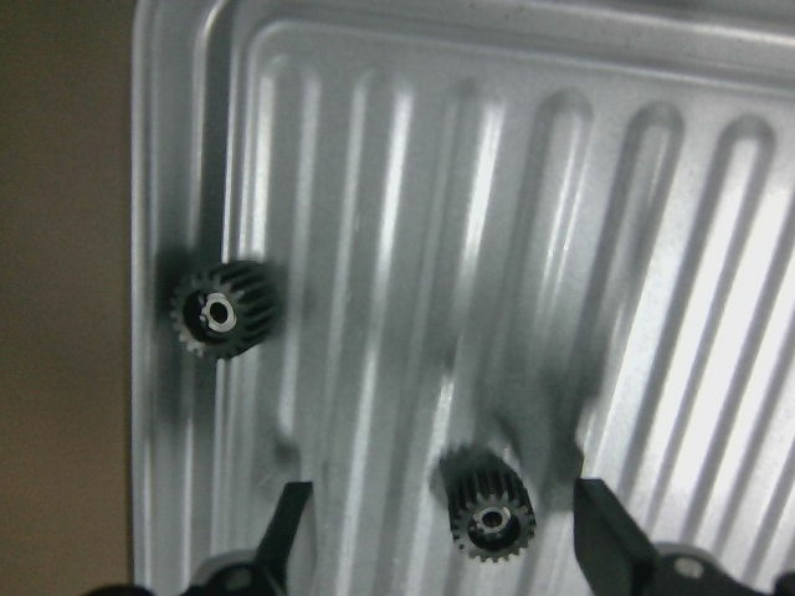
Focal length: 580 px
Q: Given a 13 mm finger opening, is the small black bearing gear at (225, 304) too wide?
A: Yep
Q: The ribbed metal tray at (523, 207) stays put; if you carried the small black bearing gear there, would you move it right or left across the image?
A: Right
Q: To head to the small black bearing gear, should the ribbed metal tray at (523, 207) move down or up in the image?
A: Down
